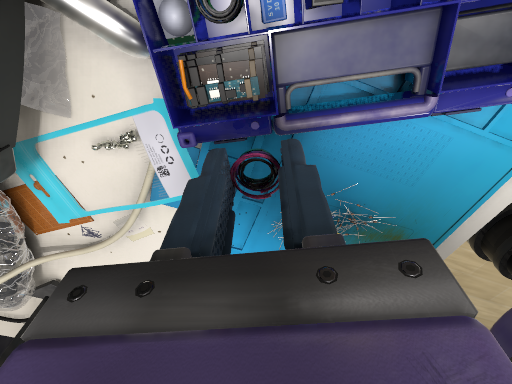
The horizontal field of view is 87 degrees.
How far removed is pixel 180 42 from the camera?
0.607 ft

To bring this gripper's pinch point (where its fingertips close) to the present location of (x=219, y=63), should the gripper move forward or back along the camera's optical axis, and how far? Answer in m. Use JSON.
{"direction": "forward", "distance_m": 0.027}

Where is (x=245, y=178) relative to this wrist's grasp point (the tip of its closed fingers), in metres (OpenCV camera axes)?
(-0.007, 0.007, 0.008)

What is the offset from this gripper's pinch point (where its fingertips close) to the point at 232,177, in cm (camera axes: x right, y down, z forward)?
(-1.4, 0.7, -0.2)

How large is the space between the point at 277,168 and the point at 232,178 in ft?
0.085

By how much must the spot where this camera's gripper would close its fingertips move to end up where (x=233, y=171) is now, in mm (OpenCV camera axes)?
(-13, 4, -6)

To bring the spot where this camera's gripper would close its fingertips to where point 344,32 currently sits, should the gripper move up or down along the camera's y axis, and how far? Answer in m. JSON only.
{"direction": "up", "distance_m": 0.084}

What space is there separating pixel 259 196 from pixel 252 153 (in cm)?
2.9

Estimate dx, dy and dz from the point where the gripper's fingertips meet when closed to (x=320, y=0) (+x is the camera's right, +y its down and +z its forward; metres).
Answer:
(0.038, -0.098, 0.006)

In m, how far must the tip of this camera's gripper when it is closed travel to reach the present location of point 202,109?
0.092

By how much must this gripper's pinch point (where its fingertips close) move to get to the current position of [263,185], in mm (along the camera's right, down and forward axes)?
(4, 11, 7)

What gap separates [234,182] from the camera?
150 mm

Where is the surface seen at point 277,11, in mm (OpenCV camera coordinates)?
(13, -109, 162)

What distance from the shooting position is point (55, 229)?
0.327 meters

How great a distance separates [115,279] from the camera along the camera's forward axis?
68 millimetres

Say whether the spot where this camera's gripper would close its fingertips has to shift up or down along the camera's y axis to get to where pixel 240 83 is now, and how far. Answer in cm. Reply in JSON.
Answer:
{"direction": "up", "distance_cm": 5.9}

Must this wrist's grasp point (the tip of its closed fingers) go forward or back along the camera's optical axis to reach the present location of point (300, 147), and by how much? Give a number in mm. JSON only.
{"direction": "back", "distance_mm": 20}

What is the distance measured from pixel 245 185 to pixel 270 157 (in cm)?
2.7

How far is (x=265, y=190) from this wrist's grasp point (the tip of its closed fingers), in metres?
0.016

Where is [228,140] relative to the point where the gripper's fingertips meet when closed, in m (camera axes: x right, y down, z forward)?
(-0.021, -0.024, 0.049)
